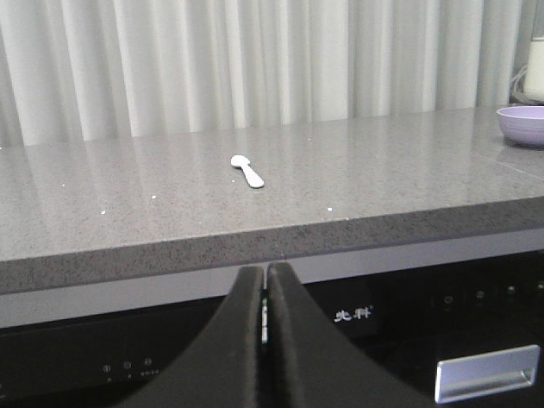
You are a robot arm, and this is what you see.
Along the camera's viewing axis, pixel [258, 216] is 52.7 cm out.
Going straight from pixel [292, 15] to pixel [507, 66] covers 61.0 cm.
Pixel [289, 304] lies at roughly 9.3 cm from the camera.
